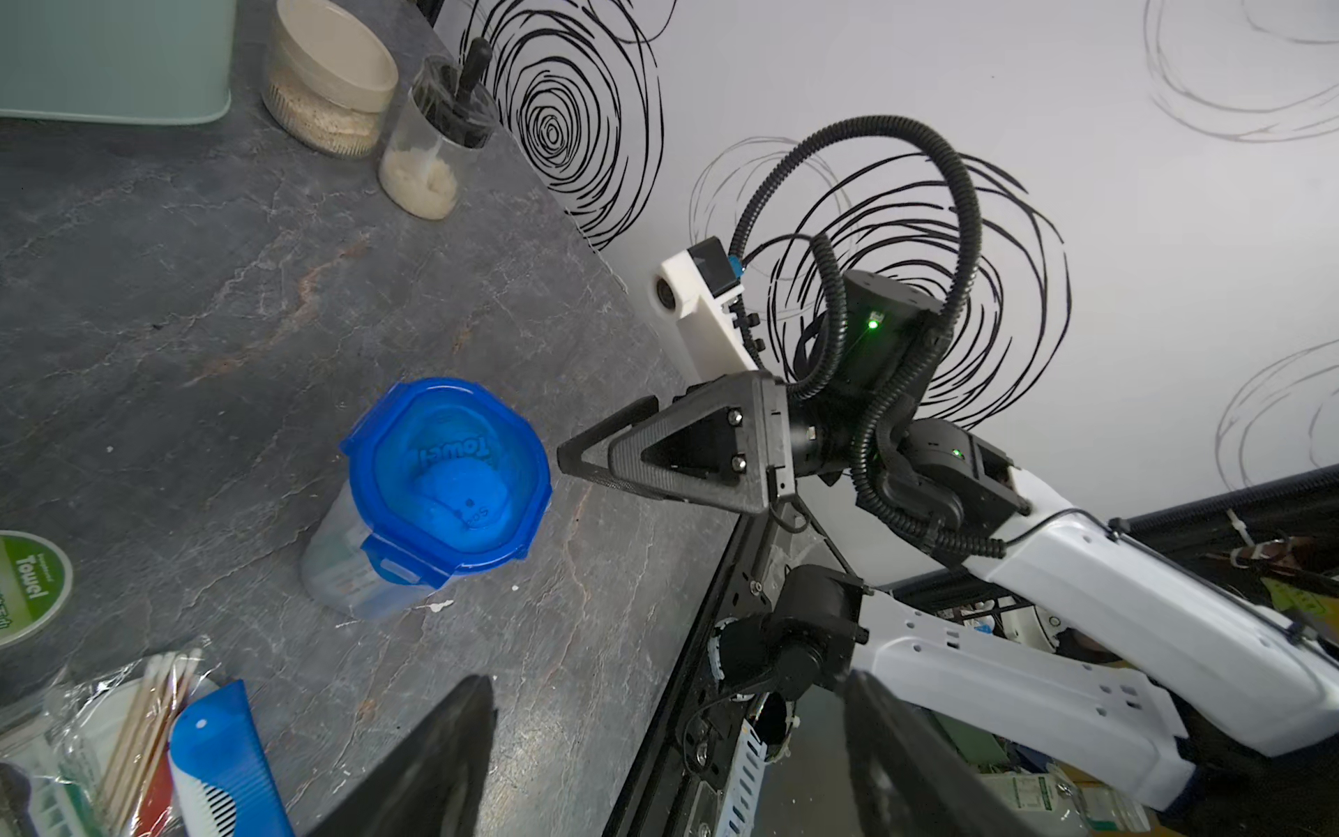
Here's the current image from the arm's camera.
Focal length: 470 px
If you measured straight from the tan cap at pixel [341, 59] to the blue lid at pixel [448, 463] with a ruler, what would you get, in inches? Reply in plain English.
distance from the tan cap at pixel [341, 59] to the blue lid at pixel [448, 463] is roughly 14 inches
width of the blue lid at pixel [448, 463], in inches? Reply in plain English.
Measured across, the blue lid at pixel [448, 463] comes to 3 inches.
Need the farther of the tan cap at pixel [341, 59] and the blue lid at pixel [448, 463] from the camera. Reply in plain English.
Depth comparison of the tan cap at pixel [341, 59] and the blue lid at pixel [448, 463]: the farther is the tan cap.
